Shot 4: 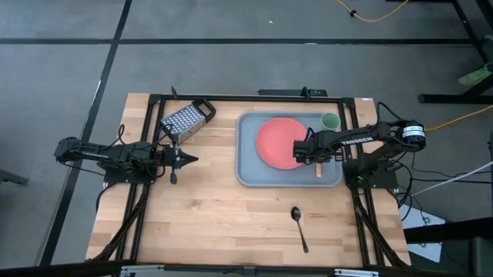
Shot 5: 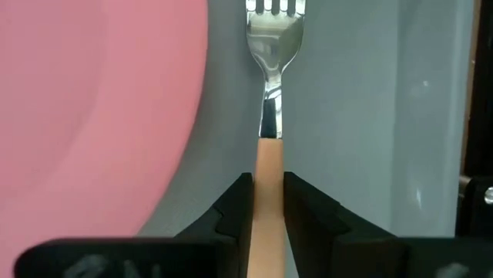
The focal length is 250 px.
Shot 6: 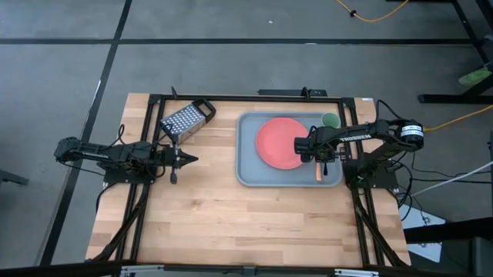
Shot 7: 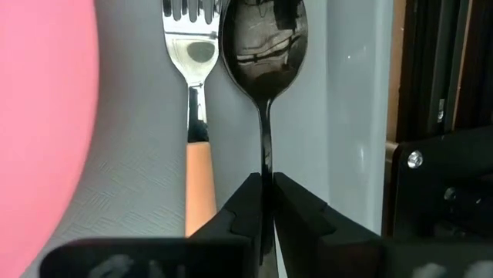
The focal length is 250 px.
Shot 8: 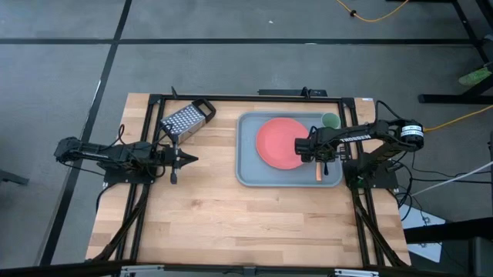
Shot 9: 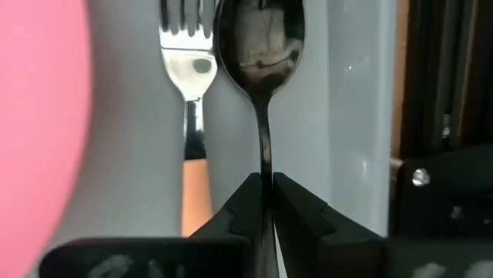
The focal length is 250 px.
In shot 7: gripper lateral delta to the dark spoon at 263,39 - left: 0.4 cm
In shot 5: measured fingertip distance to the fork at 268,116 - 2.8 cm
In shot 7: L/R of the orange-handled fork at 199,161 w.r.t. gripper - left
